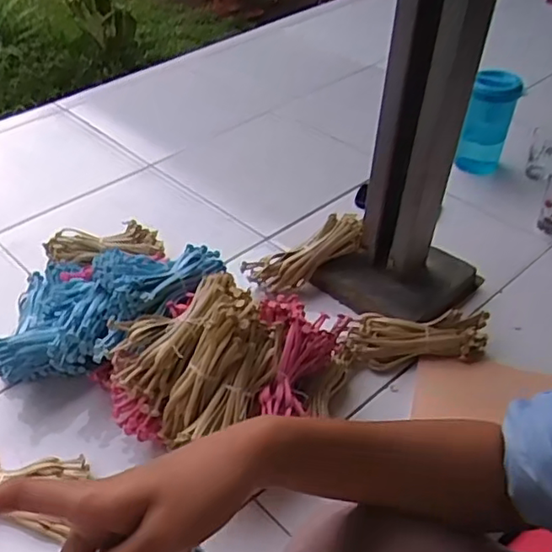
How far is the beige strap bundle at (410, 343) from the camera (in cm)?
96.2
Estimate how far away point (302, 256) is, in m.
1.06
